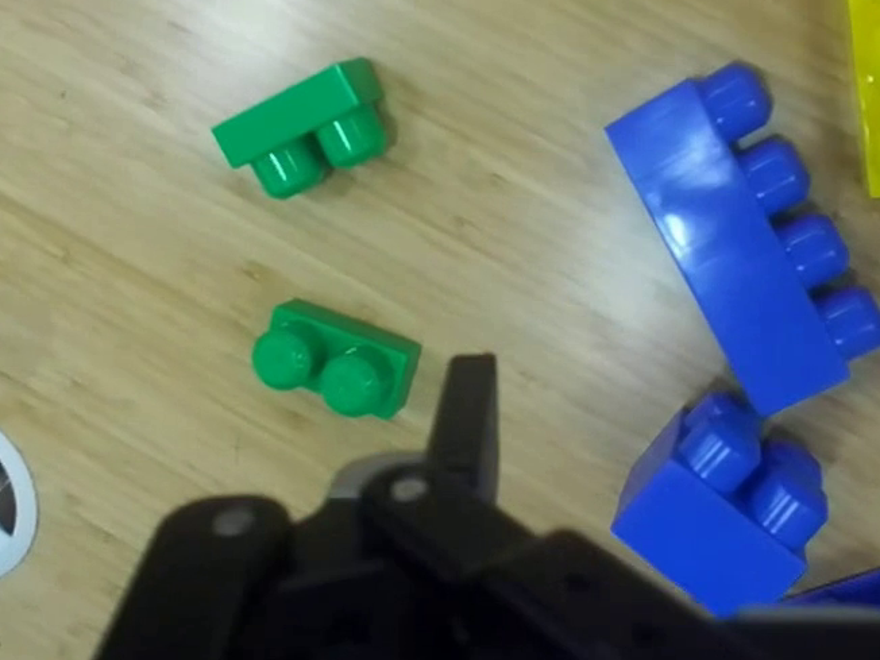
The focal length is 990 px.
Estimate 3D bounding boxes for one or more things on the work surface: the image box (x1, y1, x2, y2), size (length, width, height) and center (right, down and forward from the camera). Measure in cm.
green toy brick: [213, 58, 389, 198]; [6.8, 3.8, 2.9]; [-4.9, -8.2, 41.6] cm

